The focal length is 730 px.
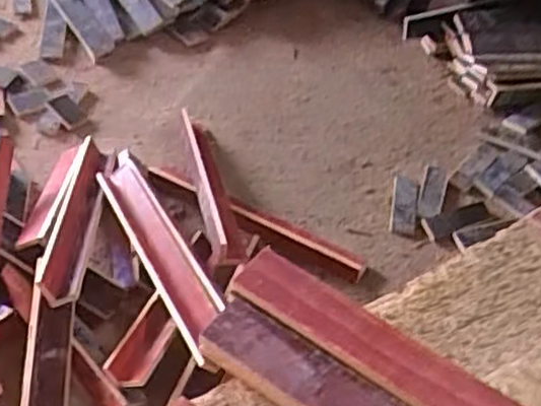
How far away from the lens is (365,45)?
6.139ft

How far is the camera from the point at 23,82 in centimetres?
170.3

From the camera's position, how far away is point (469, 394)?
556 millimetres

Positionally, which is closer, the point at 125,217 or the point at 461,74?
the point at 125,217

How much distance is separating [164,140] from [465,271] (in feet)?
3.545

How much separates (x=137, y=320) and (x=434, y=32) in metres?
1.055

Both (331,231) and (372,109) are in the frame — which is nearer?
(331,231)

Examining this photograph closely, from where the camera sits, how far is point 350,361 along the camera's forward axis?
0.574 meters

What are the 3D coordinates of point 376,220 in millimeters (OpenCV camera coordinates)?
(219, 37, 1538)

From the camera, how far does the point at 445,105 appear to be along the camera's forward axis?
1803 mm

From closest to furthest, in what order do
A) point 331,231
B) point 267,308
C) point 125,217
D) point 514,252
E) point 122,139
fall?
point 267,308 < point 514,252 < point 125,217 < point 331,231 < point 122,139

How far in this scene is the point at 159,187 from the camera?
1.543 metres

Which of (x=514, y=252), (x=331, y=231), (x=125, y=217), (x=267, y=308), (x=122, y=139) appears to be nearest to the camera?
(x=267, y=308)

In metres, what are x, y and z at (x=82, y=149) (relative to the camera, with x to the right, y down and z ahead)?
(-0.395, -0.112, 1.532)

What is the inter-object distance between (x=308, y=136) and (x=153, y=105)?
1.229 feet

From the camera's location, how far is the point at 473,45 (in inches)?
71.83

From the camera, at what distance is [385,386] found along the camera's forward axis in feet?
1.849

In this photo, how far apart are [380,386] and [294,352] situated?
7.0 cm

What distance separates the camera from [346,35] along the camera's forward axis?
6.192 ft

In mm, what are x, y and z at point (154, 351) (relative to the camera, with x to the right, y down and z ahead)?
(-198, 254, 1248)

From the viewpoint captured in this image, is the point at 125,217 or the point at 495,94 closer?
the point at 125,217

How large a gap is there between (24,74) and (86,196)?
41.5 centimetres

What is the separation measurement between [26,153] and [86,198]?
0.247m
